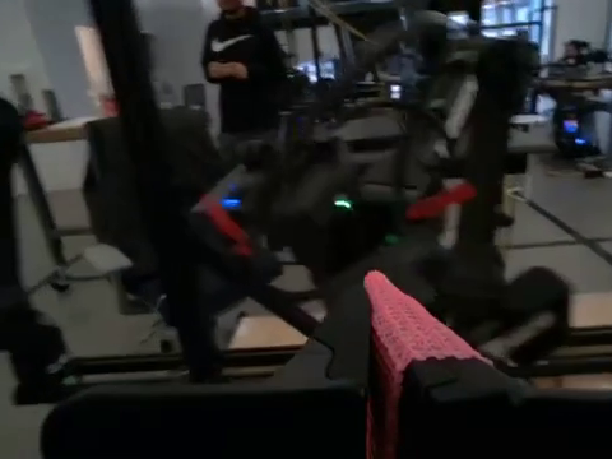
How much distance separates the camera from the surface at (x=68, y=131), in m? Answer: 2.292
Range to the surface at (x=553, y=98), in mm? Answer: 4448
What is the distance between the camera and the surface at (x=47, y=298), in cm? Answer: 258.1
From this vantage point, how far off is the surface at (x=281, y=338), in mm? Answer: 649
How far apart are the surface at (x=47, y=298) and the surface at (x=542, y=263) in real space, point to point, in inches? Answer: 120.6
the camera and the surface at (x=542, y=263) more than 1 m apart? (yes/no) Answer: yes
